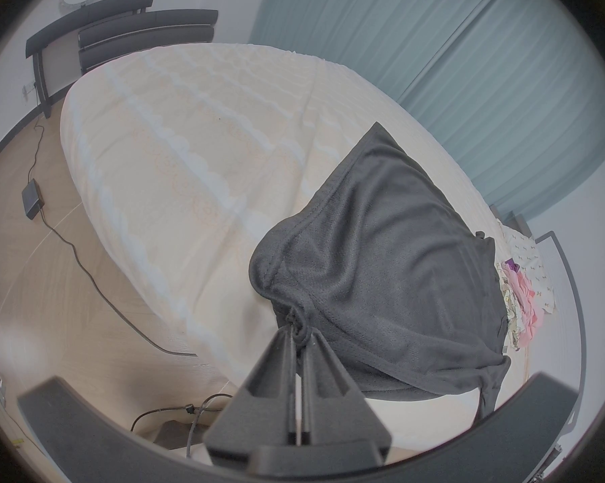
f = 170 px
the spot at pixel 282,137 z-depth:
17 cm
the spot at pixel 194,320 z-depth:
9 cm
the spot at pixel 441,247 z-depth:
19 cm
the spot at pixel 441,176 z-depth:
43 cm
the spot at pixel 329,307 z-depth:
11 cm
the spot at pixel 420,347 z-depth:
12 cm
